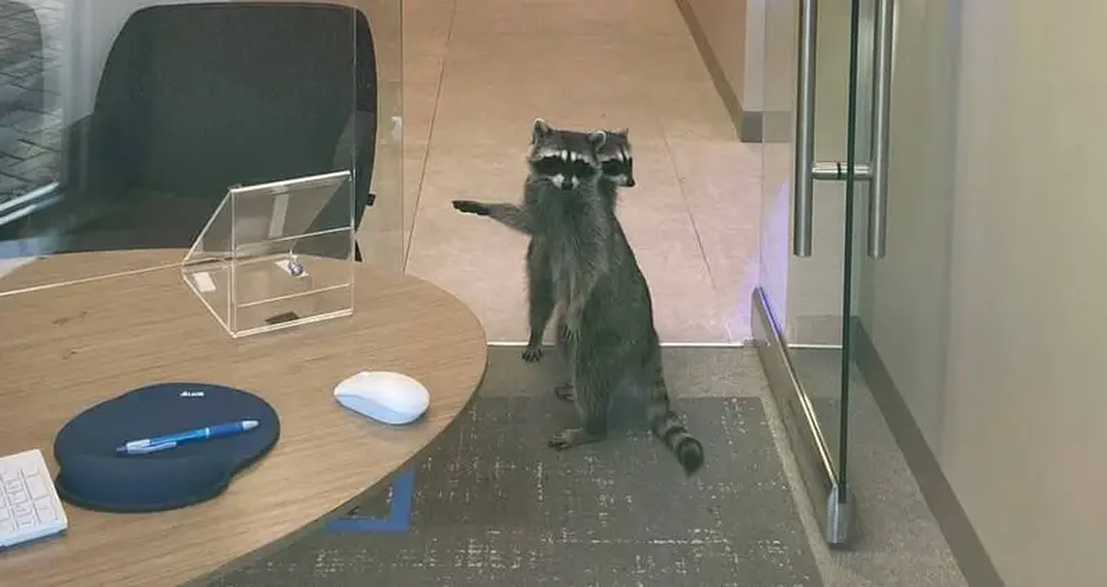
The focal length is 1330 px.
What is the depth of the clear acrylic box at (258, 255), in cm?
159.6
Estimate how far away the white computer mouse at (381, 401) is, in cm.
127.4
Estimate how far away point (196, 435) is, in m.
1.207
